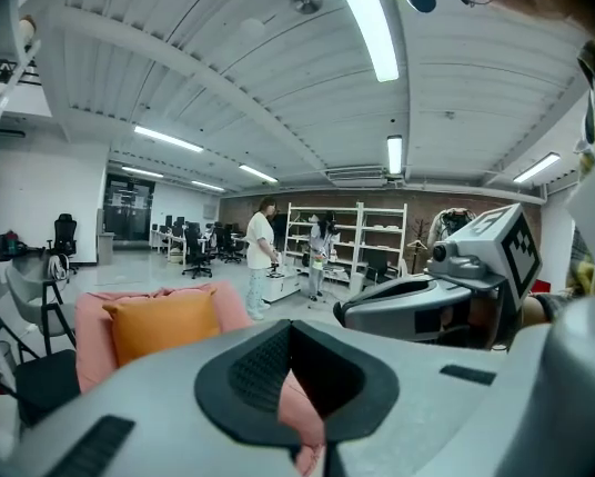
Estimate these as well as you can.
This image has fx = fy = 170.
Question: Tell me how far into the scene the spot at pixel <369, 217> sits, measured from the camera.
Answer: Approx. 4.137 m.

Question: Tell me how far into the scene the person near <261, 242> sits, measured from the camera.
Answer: Approx. 1.914 m.

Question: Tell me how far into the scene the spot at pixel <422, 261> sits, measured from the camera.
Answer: Approx. 3.385 m.

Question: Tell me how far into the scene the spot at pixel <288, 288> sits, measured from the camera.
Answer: Approx. 2.802 m.

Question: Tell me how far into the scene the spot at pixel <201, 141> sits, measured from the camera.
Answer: Approx. 2.957 m.

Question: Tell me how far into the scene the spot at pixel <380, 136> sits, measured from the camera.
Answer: Approx. 2.437 m.

